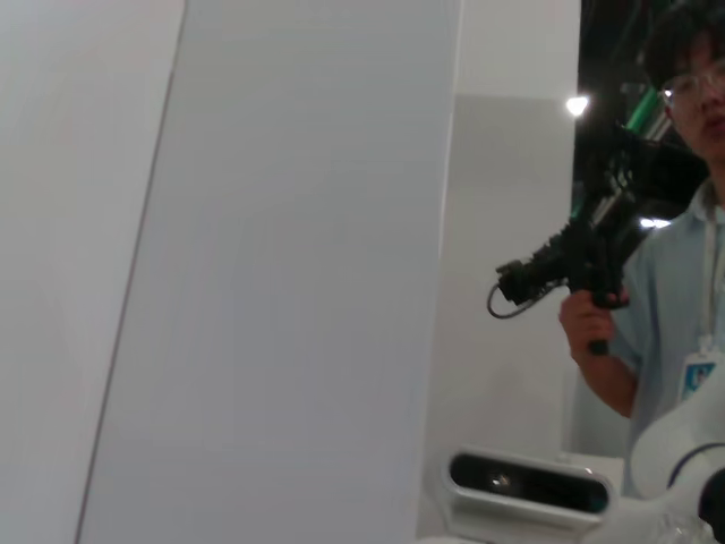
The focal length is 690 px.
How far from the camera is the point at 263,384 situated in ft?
2.719

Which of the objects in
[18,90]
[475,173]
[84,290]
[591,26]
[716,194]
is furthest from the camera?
[591,26]

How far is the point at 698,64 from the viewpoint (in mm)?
979

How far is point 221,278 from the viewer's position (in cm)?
85.1

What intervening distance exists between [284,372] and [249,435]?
0.084 meters

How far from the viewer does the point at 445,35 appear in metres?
0.896

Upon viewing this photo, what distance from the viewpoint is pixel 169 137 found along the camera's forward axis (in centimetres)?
87.5

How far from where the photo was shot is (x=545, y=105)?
164.9 cm

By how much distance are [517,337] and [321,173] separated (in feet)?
2.778

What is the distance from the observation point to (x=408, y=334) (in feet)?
2.744

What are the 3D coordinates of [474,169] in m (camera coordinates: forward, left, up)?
(1.617, -0.280, 0.249)

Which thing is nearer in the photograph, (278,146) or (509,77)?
(278,146)

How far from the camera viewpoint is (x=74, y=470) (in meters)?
0.783

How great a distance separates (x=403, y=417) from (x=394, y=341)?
90 mm

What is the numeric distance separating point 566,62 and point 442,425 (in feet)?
2.993

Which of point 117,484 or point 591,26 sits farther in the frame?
point 591,26

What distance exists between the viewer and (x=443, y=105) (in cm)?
88.1

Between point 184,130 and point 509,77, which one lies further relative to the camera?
point 509,77

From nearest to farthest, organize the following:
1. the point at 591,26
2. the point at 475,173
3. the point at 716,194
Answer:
the point at 716,194 < the point at 475,173 < the point at 591,26

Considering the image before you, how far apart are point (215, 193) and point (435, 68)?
32.2cm

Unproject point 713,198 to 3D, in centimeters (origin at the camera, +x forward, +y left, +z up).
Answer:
(100.9, -51.9, 11.1)

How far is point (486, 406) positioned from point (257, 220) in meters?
0.864

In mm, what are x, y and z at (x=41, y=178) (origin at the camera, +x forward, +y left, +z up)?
(657, 295, 92)
